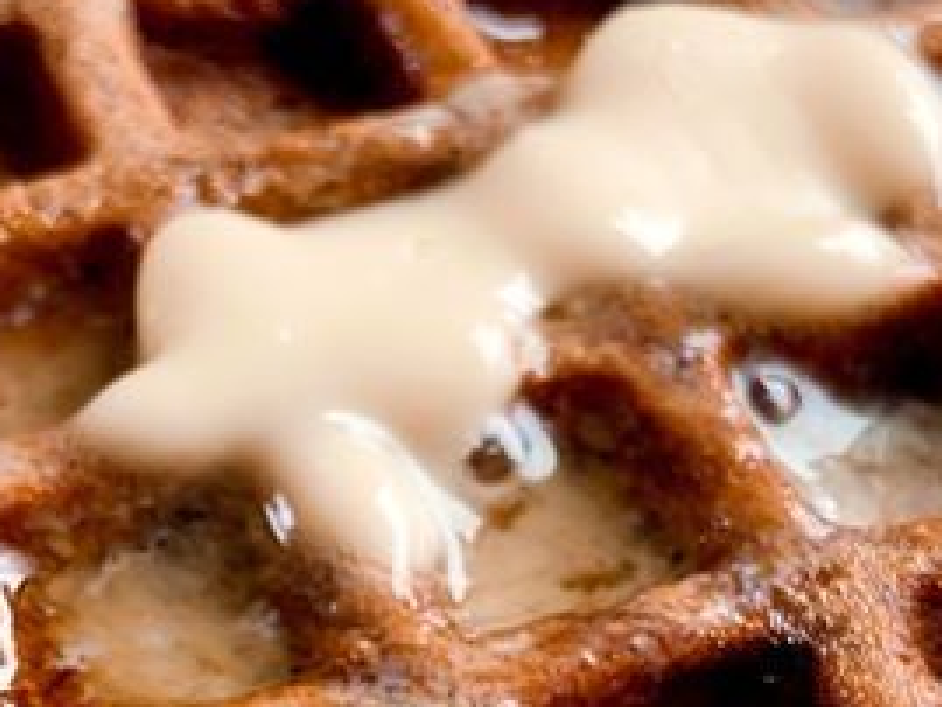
- Give the true size of the melting butter pat at (516,239) along its longest axis. I need it in cm. Just the number.
= 4.4
